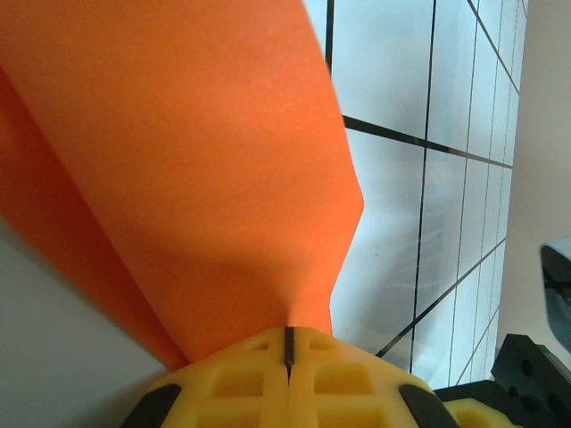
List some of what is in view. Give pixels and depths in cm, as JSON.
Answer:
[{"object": "paper", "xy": [197, 178], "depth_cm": 6.7}]

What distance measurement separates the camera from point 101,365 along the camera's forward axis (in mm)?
62

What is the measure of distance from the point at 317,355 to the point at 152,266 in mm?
39

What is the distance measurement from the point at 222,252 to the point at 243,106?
0.100 ft

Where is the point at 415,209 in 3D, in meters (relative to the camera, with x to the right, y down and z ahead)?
(0.069, -0.004, 0.184)

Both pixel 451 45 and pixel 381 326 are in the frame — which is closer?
pixel 381 326

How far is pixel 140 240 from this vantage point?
0.061 metres

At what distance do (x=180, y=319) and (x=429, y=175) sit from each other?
0.557ft

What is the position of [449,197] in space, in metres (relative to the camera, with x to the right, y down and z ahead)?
(0.111, -0.012, 0.236)

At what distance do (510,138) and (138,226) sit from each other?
51.8cm

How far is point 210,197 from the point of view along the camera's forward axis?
69mm

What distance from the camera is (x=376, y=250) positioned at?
5.89 inches

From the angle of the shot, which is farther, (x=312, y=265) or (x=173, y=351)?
(x=312, y=265)

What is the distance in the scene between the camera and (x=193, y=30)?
62mm

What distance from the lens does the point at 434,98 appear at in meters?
0.193

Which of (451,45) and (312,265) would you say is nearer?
(312,265)

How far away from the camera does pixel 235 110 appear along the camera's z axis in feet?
0.233

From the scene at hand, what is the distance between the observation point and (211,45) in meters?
0.065
